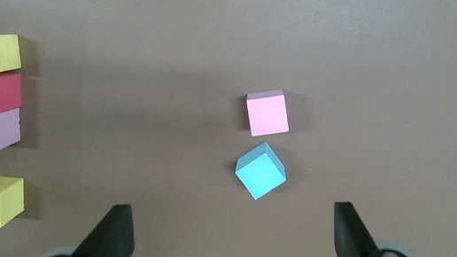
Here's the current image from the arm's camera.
### Could you tell me how far to the left or right the light blue block at (259, 170) is from the fingers? Answer in centimetres. Roughly is fine.
right: 2

### What's the along-axis gap between the gripper tips and the pink block at (266, 105)? Answer in centimetres. Roughly is fine.
37

### Relative to the gripper, how far over to the left or right is the pink block at (266, 105)? Answer in centimetres. Roughly is fine.
right: 3

### Would the hand remain short of the light blue block at (259, 170) following a 30 cm forward move along its axis? Reply YES or NO.
YES.

